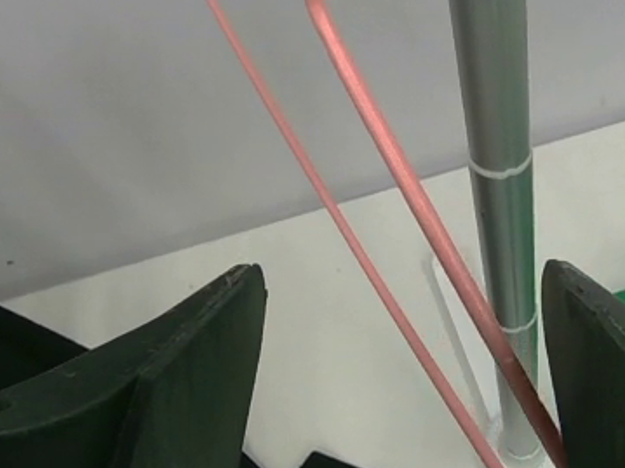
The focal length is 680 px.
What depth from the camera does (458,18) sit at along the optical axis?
6.52 inches

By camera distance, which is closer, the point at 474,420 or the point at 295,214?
the point at 474,420

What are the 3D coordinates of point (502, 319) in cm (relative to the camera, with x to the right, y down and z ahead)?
(8.6, 3.8, 30.2)

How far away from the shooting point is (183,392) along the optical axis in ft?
0.333

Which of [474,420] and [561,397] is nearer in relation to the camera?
[561,397]

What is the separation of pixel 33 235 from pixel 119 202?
0.086 meters

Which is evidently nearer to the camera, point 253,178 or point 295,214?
point 253,178

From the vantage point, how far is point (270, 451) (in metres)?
0.563

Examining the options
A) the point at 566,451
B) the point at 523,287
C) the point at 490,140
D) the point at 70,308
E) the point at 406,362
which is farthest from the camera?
the point at 70,308

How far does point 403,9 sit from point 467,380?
0.305 metres

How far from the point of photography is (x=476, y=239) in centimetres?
62.9

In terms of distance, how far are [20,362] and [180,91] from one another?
0.806 ft

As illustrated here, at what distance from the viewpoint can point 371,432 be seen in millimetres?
553

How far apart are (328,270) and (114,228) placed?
207 millimetres

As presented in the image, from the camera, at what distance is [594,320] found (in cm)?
10.5

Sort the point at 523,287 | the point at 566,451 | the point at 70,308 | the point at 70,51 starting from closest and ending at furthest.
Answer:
the point at 566,451
the point at 523,287
the point at 70,51
the point at 70,308

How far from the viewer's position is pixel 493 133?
197mm

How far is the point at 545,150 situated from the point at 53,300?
0.509m

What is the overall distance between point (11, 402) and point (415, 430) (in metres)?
0.499

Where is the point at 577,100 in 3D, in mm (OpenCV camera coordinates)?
(263, -133, 645)

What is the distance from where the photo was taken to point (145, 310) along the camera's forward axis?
0.665 meters

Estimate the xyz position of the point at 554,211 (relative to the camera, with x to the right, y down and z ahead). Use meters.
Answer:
(0.231, -0.021, 0.628)

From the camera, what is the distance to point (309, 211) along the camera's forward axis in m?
0.697
